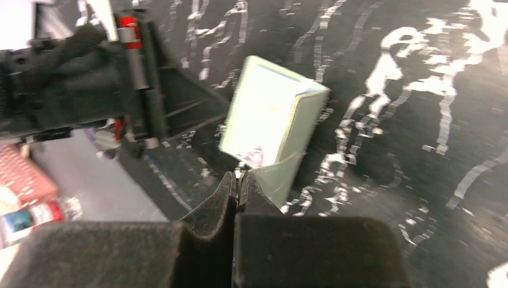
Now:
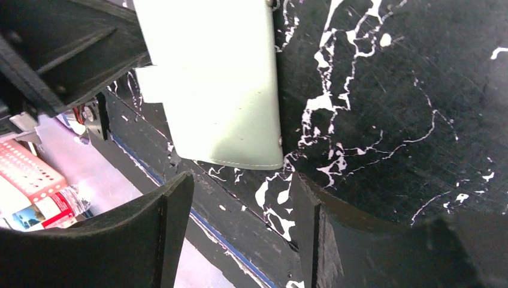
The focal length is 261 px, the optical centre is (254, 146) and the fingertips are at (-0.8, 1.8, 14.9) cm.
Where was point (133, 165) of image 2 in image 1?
[159, 183]
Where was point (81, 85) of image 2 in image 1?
[178, 127]
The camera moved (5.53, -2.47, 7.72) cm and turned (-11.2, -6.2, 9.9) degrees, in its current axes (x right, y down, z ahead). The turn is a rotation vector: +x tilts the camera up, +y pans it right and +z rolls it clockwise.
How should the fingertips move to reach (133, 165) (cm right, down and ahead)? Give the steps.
Same point in image 1: (159, 183)
Lens distortion: small
With the camera's turn undone = (159, 183) rotated by (11.2, 6.2, -9.9) degrees = (194, 144)
Parallax in x = 194 - 133 = 61 px
Pixels from centre = 194 - 254 = -60 px
Depth = (focal length * move right - pixels from centre * move ahead) / parallax = (261 * 5.53 - (-60) * 7.72) / 61 = (1443.33 - (-463.2)) / 61 = 1906.53 / 61 = 31.3 cm
Right of the camera ~ -14.7 cm
Down from the camera ~ 2.2 cm
Offset = (right, down, depth) - fingertips = (-14.7, 2.2, 31.3) - (-0.8, 1.8, 14.9) = (-13.9, 0.4, 16.4) cm
Between the fingers? no
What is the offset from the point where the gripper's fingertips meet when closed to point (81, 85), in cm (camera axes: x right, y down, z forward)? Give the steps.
Same point in image 1: (178, 127)
Lens distortion: small
With the camera's turn undone = (178, 127) rotated by (11.2, 6.2, -9.9) degrees = (200, 87)
Parallax in x = 200 - 81 = 119 px
Pixels from centre = 200 - 254 = -54 px
Depth = (focal length * move right - pixels from centre * move ahead) / parallax = (261 * 5.53 - (-54) * 7.72) / 119 = (1443.33 - (-416.88)) / 119 = 1860.21 / 119 = 15.6 cm
Right of the camera ~ -10.5 cm
Down from the camera ~ -3.7 cm
Offset = (right, down, depth) - fingertips = (-10.5, -3.7, 15.6) - (-0.8, 1.8, 14.9) = (-9.7, -5.5, 0.7) cm
Between the fingers? no
